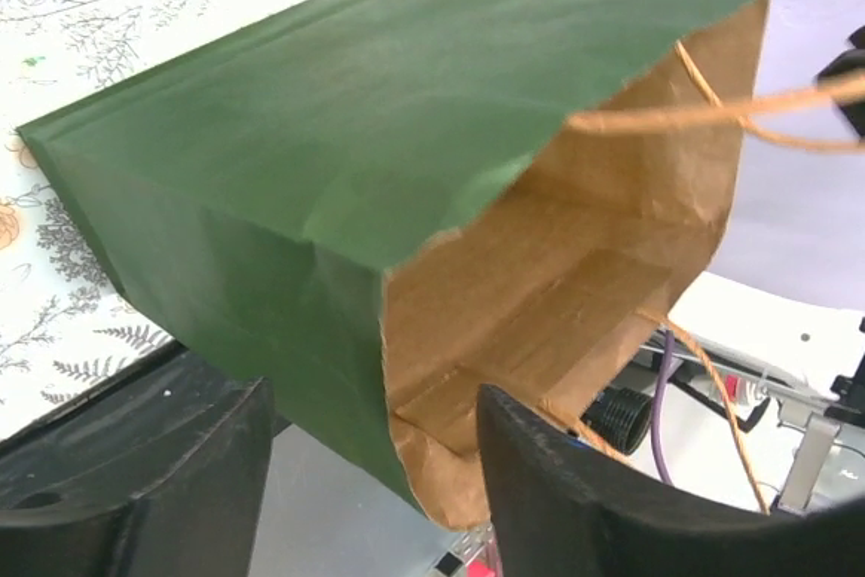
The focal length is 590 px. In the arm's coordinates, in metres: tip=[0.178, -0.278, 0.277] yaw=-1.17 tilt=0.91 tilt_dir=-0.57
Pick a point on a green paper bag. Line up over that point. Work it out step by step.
Green paper bag: at (473, 252)
Where the gripper would land: (32, 224)
Gap right in the image ~ 0.152 m
Gap up in the image ~ -0.011 m
Image right, in the arm's axes = (cos(yaw), sin(yaw)) = (cos(-1.17), sin(-1.17)) = (0.390, -0.921)
Image up, in the arm's axes = (-sin(yaw), cos(yaw)) = (0.921, 0.390)
Move = gap right * image right + gap up * image up = 0.152 * (0.390, -0.921) + (-0.011) * (0.921, 0.390) = (0.049, -0.144) m
Goal = tip + move = (0.178, -0.278) + (0.049, -0.144) = (0.227, -0.422) m
Length of the move = sqrt(0.049**2 + (-0.144)**2) = 0.152 m
Lined up to begin with (within 0.02 m)? 0.152 >= 0.02, so no
